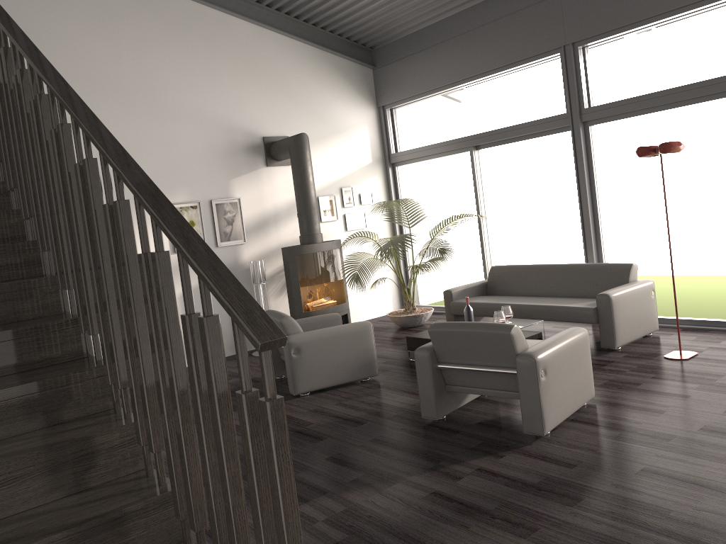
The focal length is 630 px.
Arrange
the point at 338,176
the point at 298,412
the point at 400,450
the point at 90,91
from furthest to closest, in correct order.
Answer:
the point at 338,176 > the point at 90,91 > the point at 298,412 > the point at 400,450

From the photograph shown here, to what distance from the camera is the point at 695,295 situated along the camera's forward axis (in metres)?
7.87

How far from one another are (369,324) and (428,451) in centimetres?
194

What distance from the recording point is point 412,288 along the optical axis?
9.44 metres

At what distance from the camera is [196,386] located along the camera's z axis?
1701 millimetres

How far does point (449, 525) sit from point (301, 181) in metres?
5.34

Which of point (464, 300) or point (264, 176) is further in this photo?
point (264, 176)

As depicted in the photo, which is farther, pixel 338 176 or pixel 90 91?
pixel 338 176

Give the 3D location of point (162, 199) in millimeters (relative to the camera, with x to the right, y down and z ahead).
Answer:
(-578, -139, 1806)

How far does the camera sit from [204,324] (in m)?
1.60

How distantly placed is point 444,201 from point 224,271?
878 cm

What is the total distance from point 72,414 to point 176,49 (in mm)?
6000

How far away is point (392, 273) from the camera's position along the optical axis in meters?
9.41

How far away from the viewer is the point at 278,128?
27.2ft

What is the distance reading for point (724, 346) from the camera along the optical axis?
5.41m

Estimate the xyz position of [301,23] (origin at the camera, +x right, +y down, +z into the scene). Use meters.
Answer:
(-0.83, -3.04, 8.50)

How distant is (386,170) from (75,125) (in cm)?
726

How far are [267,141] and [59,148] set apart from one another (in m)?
5.69

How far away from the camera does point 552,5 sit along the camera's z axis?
6878 mm

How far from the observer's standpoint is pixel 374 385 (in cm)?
557

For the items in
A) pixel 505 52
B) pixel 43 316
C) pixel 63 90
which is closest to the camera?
pixel 63 90

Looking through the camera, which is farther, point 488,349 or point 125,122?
point 125,122

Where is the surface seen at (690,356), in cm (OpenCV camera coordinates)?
(271, 90, 521)
